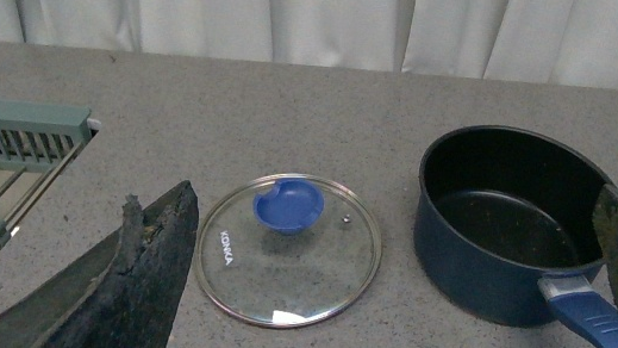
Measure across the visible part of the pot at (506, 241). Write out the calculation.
True size ~ 15.9 cm
Opposite edges: (509, 326), (590, 161)
Size in pixels = sqrt((590 - 509)**2 + (326 - 161)**2) = 184 px
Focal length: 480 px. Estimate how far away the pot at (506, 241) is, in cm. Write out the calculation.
Distance from the camera = focal length * true size / size in pixels = 480 * 15.9 / 184 = 41.5 cm
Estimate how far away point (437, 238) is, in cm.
37.9
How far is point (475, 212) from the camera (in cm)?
48.3
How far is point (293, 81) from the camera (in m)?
0.69
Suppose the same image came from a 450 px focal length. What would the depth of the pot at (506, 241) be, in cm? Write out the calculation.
Distance from the camera = focal length * true size / size in pixels = 450 * 15.9 / 184 = 38.9 cm
